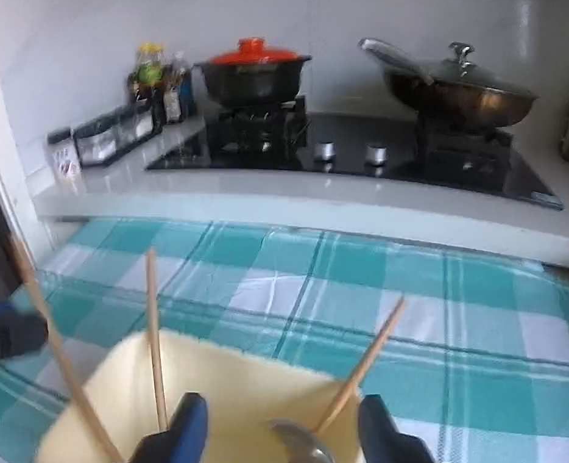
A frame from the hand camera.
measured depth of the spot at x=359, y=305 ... 17 in.
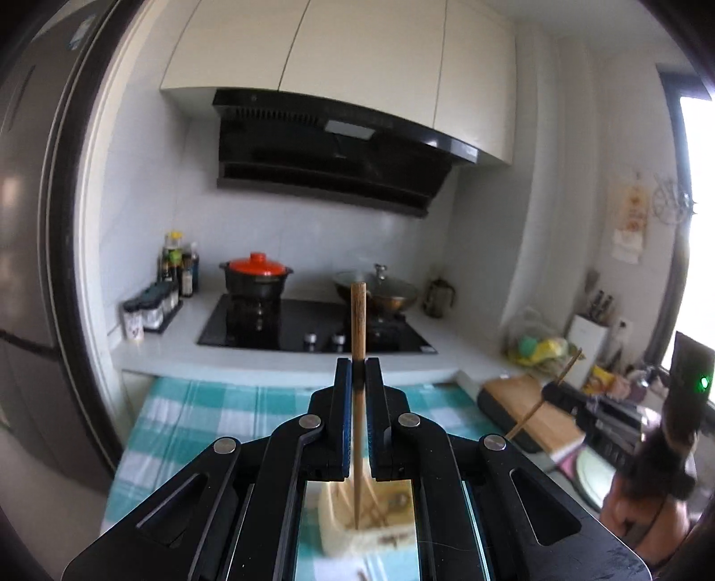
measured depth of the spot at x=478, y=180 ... 43 in.
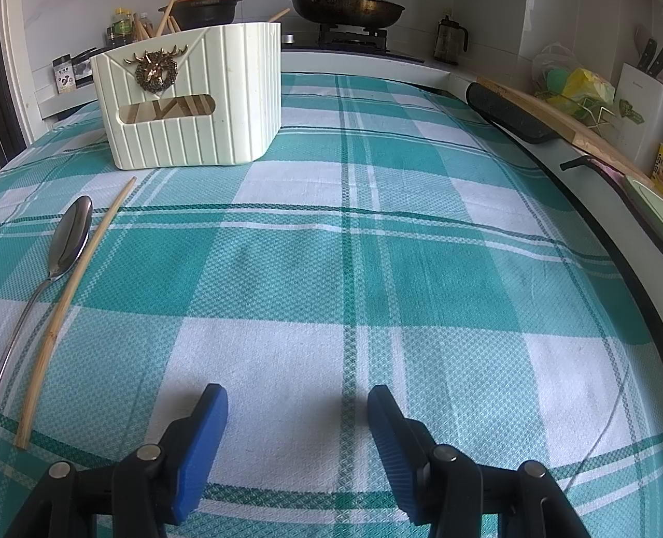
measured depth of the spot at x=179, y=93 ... 8 in.
